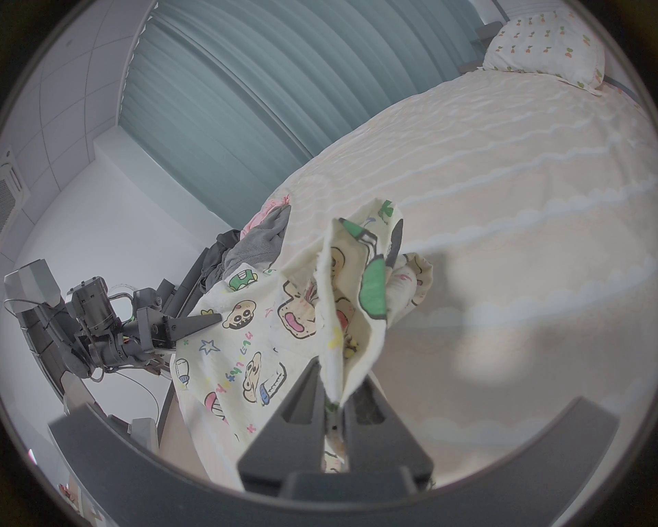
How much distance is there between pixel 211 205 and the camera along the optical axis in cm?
213.0

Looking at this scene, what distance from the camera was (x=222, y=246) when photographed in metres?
0.661

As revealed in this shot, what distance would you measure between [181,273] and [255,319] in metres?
2.701

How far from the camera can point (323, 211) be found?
1.230ft

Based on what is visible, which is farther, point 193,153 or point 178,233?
point 178,233

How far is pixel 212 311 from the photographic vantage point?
20.3cm

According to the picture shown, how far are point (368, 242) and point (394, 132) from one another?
54.3 centimetres

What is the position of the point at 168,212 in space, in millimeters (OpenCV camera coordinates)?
(-2167, -704, 1841)

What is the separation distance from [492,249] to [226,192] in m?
2.421

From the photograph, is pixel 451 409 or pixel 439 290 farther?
pixel 439 290

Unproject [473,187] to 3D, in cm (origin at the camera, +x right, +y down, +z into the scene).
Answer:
(16.1, -8.5, 15.4)

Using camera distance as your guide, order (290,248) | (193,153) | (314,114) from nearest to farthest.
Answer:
(290,248), (314,114), (193,153)

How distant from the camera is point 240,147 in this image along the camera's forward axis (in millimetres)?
1398

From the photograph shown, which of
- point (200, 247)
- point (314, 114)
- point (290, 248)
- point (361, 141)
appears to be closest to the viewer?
point (290, 248)

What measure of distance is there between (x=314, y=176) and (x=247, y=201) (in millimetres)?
1641

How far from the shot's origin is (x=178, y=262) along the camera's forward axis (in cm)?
201.5

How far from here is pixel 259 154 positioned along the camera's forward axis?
144.5 centimetres

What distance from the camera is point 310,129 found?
1.201m

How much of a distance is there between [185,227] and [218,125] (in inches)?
57.14

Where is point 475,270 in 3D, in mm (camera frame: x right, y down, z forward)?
(114, 4, 114)

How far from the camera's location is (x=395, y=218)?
100mm

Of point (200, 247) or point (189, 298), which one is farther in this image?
point (200, 247)

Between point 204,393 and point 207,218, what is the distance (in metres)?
2.733
